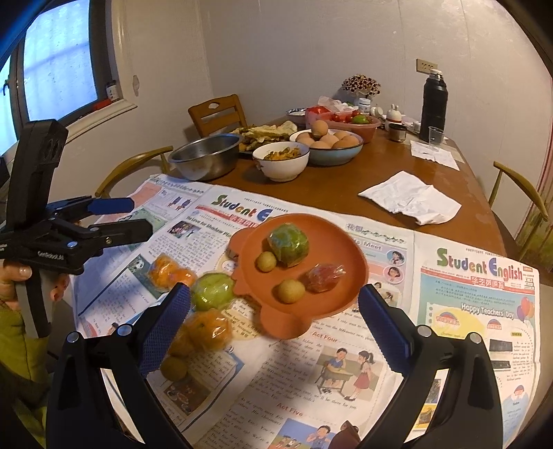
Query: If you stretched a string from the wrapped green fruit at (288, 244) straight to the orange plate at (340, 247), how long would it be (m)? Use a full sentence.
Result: In the real scene, the wrapped green fruit at (288, 244) and the orange plate at (340, 247) are separated by 0.069 m, point to point.
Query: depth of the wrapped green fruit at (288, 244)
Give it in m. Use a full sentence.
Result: The scene depth at the wrapped green fruit at (288, 244) is 0.230 m.
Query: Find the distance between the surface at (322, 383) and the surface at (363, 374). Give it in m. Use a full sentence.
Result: The distance separating the surface at (322, 383) and the surface at (363, 374) is roughly 0.038 m.
